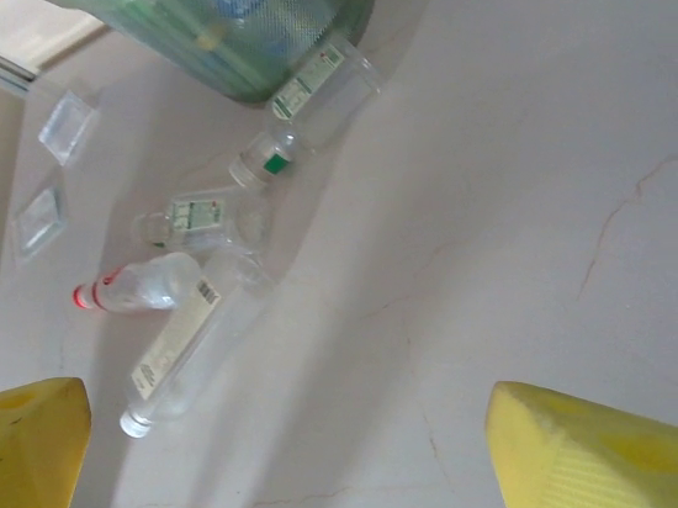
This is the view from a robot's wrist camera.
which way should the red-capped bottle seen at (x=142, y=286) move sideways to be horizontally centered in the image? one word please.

right

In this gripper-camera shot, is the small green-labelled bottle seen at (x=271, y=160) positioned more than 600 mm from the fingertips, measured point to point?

no

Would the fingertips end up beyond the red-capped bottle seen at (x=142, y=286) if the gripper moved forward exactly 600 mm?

yes

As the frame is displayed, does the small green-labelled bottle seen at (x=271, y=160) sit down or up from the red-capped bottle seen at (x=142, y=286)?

up

